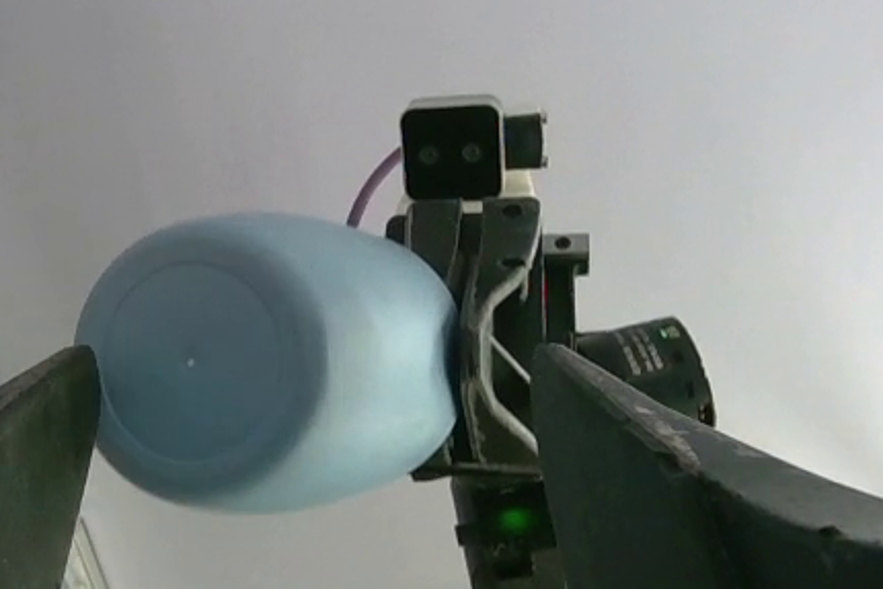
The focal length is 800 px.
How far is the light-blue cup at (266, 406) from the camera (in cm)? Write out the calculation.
True span ≈ 5.6 cm
Edges: (263, 214), (269, 511)
Span in pixels = √((269 - 263)² + (511 - 214)²) = 297 px
Depth = focal length × true span / span in pixels = 800 × 5.6 / 297 = 15.1 cm
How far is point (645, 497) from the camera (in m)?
0.09
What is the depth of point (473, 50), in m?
0.64
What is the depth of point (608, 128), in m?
0.66
